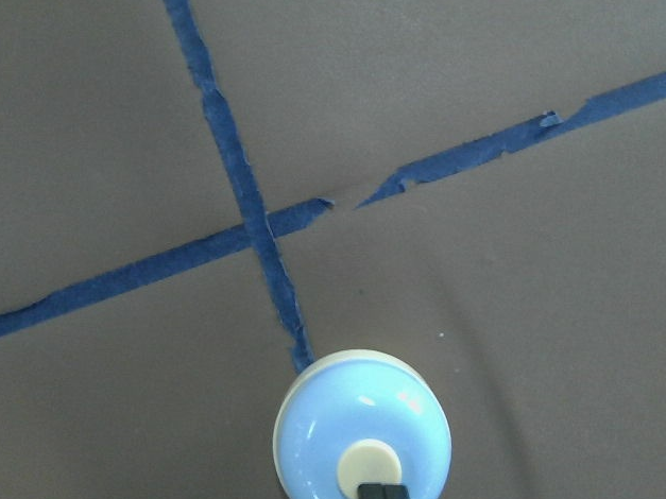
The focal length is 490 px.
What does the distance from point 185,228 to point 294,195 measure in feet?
0.148

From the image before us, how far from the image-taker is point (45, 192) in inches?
7.72

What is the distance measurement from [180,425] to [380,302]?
91 millimetres

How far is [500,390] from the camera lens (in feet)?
0.620

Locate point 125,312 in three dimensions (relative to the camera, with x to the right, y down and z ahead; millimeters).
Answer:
(-81, 25, 193)

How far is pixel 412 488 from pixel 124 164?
0.160 metres

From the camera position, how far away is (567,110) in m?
0.193

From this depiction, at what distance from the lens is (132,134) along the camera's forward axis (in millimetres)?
196

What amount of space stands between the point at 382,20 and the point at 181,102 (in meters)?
0.087

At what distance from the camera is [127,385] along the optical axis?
0.630 feet

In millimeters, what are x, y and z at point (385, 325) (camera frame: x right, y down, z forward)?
(20, 30, 191)

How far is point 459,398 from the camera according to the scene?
189 mm

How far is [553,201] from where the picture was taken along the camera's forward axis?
192 millimetres

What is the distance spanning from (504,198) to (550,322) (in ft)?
0.169

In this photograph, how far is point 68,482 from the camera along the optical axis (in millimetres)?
191

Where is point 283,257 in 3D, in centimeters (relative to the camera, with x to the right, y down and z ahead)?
(-2.0, 0.3, 19.3)

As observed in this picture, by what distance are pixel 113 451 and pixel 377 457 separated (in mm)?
107

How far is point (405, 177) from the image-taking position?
0.634 feet
